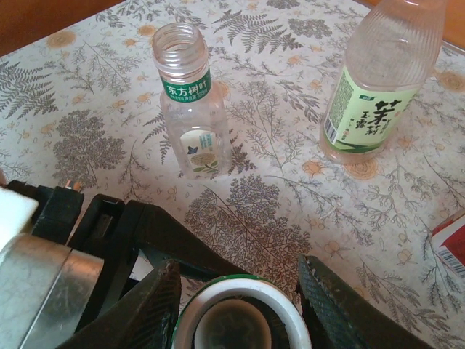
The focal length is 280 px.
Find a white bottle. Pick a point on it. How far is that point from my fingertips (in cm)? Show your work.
Where the fingertips would meet: pixel (239, 272), depth ≈ 9.6 cm
White bottle: pixel (394, 45), depth ≈ 20.1 cm
Forward = object depth - fingertip depth = 20.1 - 9.6 = 10.5 cm
Right of the fingertips ≈ 11.4 cm
Down from the fingertips ≈ -12.7 cm
Straight-line distance = √(forward² + right² + down²) = √(10.5² + 11.4² + (-12.7)²) = 20.0 cm
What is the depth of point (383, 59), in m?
0.21
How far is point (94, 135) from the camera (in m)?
0.36
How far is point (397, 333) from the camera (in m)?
0.05
